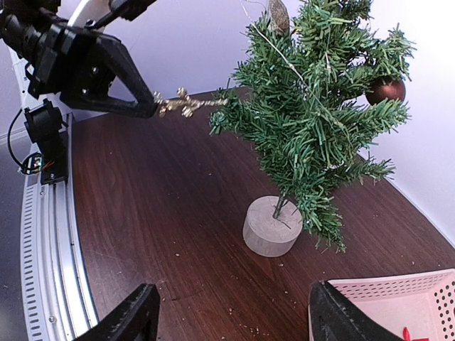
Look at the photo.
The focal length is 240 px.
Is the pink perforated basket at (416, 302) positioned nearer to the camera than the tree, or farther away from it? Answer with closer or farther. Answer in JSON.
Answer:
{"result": "farther"}
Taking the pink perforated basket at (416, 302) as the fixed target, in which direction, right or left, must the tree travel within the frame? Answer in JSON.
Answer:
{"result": "right"}
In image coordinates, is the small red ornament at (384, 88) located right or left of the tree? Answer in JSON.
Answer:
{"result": "right"}
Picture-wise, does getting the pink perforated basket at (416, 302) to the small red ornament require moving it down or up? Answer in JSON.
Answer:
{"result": "up"}
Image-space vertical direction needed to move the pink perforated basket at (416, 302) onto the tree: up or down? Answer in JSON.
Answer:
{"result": "up"}
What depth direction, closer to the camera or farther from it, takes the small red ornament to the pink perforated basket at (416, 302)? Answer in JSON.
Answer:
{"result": "farther"}
